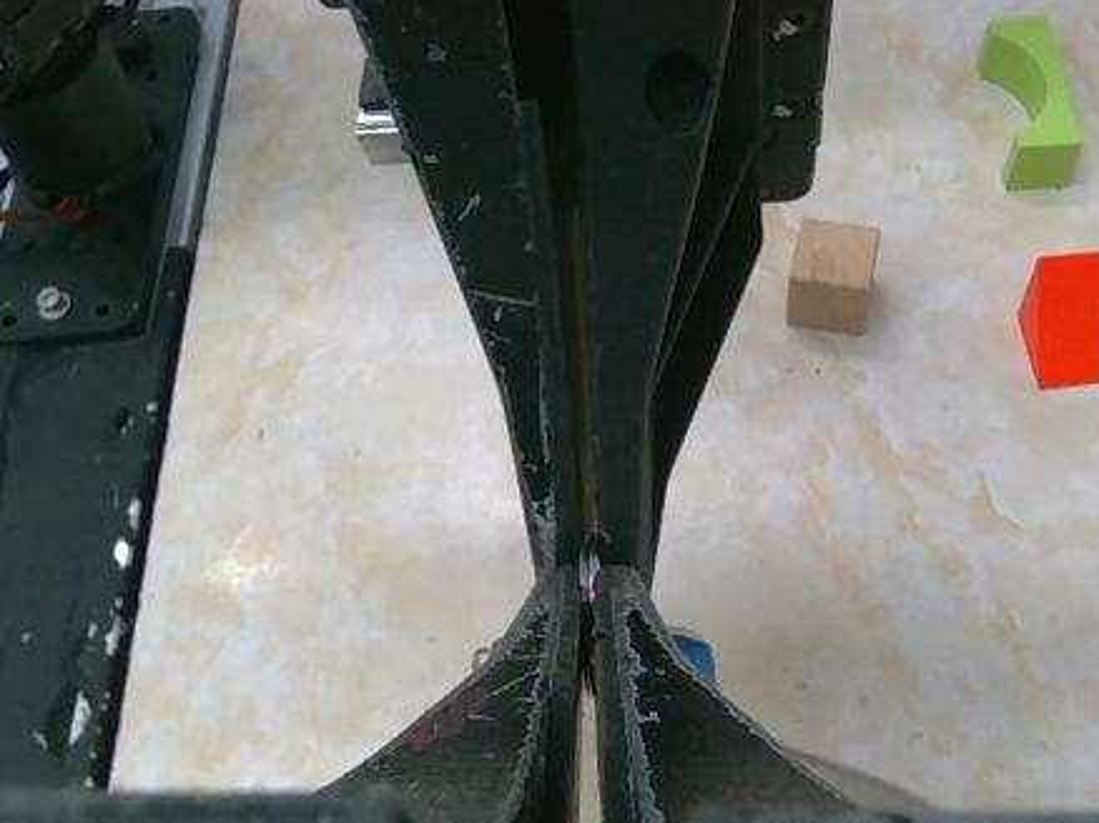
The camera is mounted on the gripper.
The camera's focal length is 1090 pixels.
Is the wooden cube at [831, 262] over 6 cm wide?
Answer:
no
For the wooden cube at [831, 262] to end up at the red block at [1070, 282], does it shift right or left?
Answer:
right
